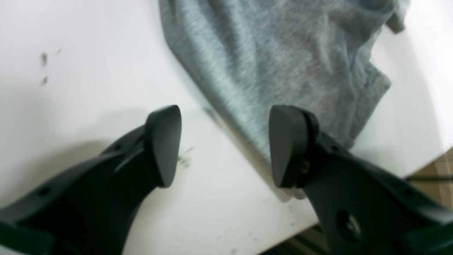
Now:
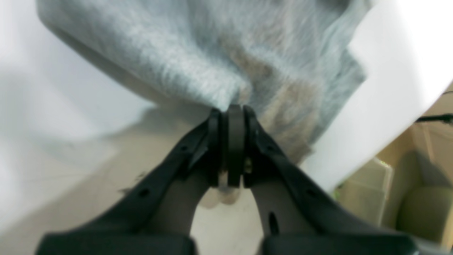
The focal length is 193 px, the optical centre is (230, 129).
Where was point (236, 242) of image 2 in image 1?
[248, 226]
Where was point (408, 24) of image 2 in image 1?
[425, 69]
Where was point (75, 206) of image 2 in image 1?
hidden
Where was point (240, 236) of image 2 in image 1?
[252, 221]
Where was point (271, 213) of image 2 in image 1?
on the gripper
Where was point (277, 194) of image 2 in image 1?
on the gripper
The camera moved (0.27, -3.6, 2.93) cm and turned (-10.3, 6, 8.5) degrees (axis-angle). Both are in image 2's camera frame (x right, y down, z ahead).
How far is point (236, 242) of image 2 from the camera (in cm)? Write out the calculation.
Same point in image 1: (248, 226)
Lens distortion: small
Without the rotation = (248, 226) rotated by (10.3, -6, -8.5) degrees = (238, 183)
Shift in y = 183 - 242 = -59 px
Pixels from centre = 183 - 129 = 54 px
Depth = (focal length * move down - pixels from centre * move ahead) / shift = (193 * (-3.6) - 54 * 2.93) / (-59) = (-694.8 - 158.22) / (-59) = -853.02 / (-59) = 14.5 cm
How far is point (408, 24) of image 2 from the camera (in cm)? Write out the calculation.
Same point in image 1: (425, 69)
Lens distortion: small
Without the rotation = (425, 69) rotated by (10.3, -6, -8.5) degrees = (389, 9)
Shift in x = 389 - 408 = -19 px
Pixels from centre = 389 - 230 = 159 px
Depth = (focal length * move right - pixels from centre * move ahead) / shift = (193 * 0.27 - 159 * 2.93) / (-19) = (52.11 - 465.87) / (-19) = -413.76 / (-19) = 21.8 cm
